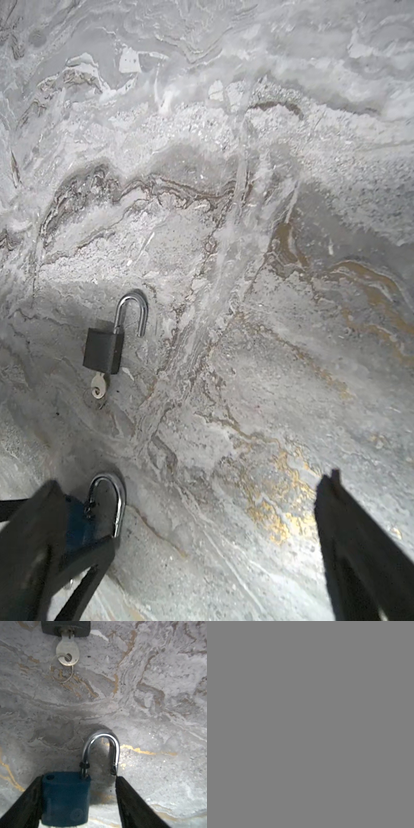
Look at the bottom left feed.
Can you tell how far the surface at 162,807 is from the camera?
127 millimetres.
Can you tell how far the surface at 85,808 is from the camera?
88 millimetres.
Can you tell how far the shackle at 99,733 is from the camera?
94 millimetres.
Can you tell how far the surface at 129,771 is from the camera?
111 millimetres.
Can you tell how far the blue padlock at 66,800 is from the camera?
82 millimetres.
